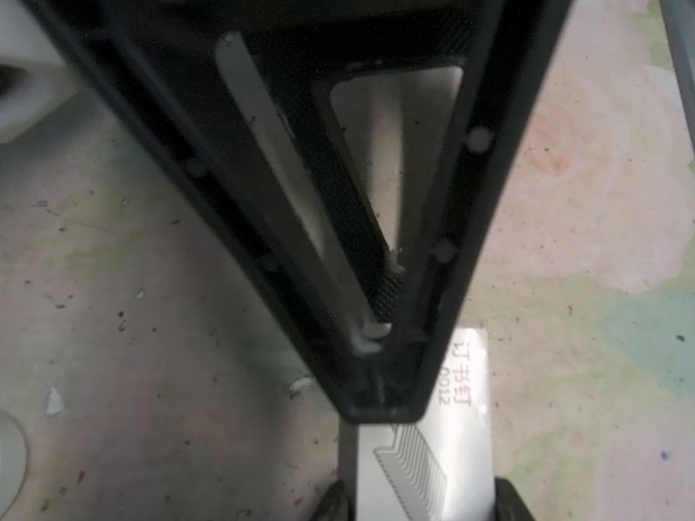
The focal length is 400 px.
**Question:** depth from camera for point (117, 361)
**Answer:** Estimated at 4.7 in.

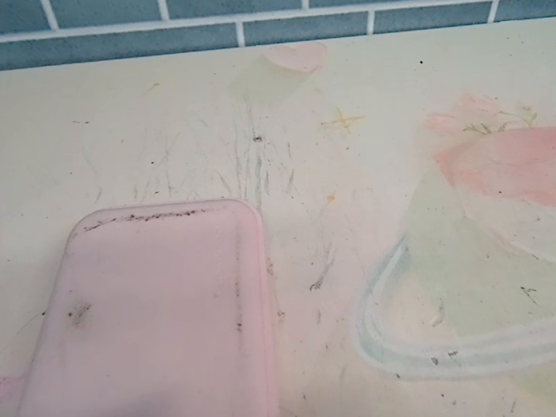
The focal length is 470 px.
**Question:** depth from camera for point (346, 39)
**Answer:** Estimated at 15.9 in.

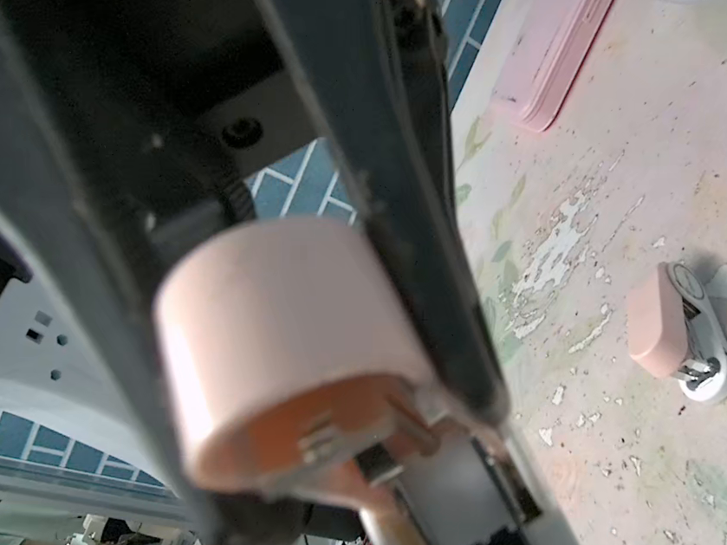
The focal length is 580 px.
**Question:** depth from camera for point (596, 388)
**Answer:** Estimated at 12.9 in.

